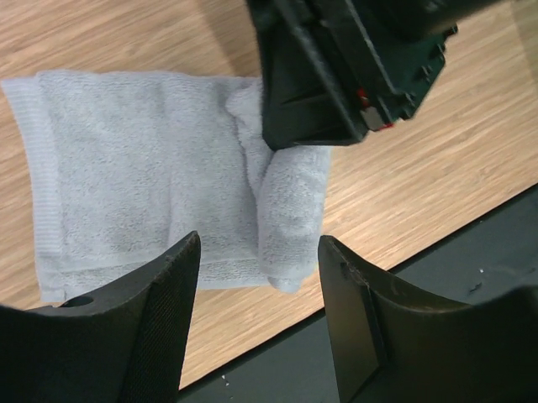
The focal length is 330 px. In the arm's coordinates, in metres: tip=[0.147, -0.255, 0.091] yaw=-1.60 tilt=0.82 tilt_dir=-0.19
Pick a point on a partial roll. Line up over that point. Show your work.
Partial roll: pixel (290, 210)
Spot straight below the gripper: (245, 223)
Gap right in the image ≈ 0.024 m
Gap up in the image ≈ 0.011 m
Image right, in the arm's axes = (cos(yaw), sin(yaw)) = (cos(-1.60), sin(-1.60)) = (-0.029, -1.000)
Image up, in the arm's axes = (-sin(yaw), cos(yaw)) = (1.000, -0.029)
Move = gap right × image right + gap up × image up = 0.024 × (-0.029, -1.000) + 0.011 × (1.000, -0.029) = (0.010, -0.024) m
Target = tip + move = (0.147, -0.255) + (0.010, -0.024) = (0.157, -0.279) m
Length of the move = √(0.010² + (-0.024)²) = 0.026 m
Already lined up (within 0.02 m)? 0.026 ≥ 0.02, so no
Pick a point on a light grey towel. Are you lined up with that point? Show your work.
Light grey towel: pixel (143, 193)
Spot straight below the gripper: (245, 223)
Gap right in the image ≈ -0.064 m
Gap up in the image ≈ 0.020 m
Image right, in the arm's axes = (cos(yaw), sin(yaw)) = (cos(-1.60), sin(-1.60)) = (-0.029, -1.000)
Image up, in the arm's axes = (-sin(yaw), cos(yaw)) = (1.000, -0.029)
Move = gap right × image right + gap up × image up = -0.064 × (-0.029, -1.000) + 0.020 × (1.000, -0.029) = (0.022, 0.063) m
Target = tip + move = (0.147, -0.255) + (0.022, 0.063) = (0.169, -0.192) m
Length of the move = √(0.022² + 0.063²) = 0.067 m
Lined up (within 0.02 m)? 0.067 ≥ 0.02, so no
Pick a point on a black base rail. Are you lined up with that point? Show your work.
Black base rail: pixel (437, 285)
Spot straight below the gripper: (245, 223)
Gap right in the image ≈ 0.152 m
Gap up in the image ≈ -0.055 m
Image right, in the arm's axes = (cos(yaw), sin(yaw)) = (cos(-1.60), sin(-1.60)) = (-0.029, -1.000)
Image up, in the arm's axes = (-sin(yaw), cos(yaw)) = (1.000, -0.029)
Move = gap right × image right + gap up × image up = 0.152 × (-0.029, -1.000) + (-0.055) × (1.000, -0.029) = (-0.059, -0.150) m
Target = tip + move = (0.147, -0.255) + (-0.059, -0.150) = (0.088, -0.405) m
Length of the move = √((-0.059)² + (-0.150)²) = 0.161 m
Lined up (within 0.02 m)? 0.161 ≥ 0.02, so no
